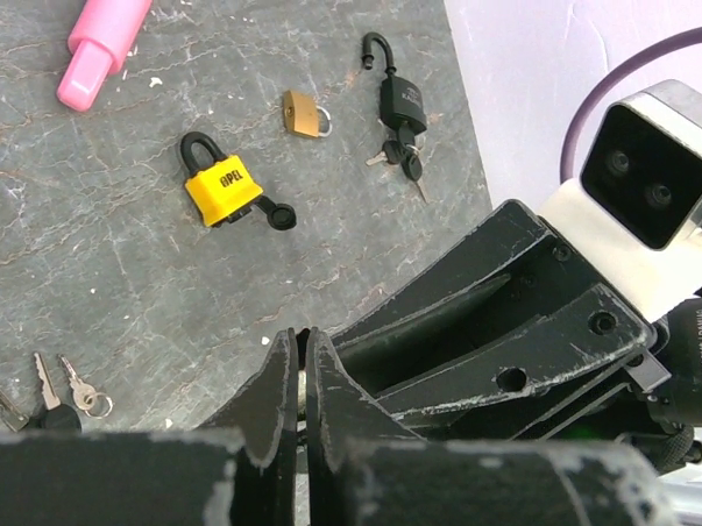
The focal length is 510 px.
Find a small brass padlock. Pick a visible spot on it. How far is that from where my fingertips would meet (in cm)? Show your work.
Where the fingertips would meet: at (304, 343), depth ≈ 14.9 cm
Small brass padlock: at (300, 111), depth ≈ 43.5 cm
Forward = object depth - fingertip depth = 43.5 - 14.9 = 28.6 cm
Right of the fingertips ≈ -0.7 cm
Down from the fingertips ≈ -16.6 cm
Straight-line distance = √(forward² + right² + down²) = √(28.6² + (-0.7)² + (-16.6)²) = 33.1 cm
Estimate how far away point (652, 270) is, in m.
0.169
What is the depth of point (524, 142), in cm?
70.6
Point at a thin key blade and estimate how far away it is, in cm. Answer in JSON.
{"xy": [50, 398], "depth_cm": 27.2}
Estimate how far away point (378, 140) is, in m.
0.536
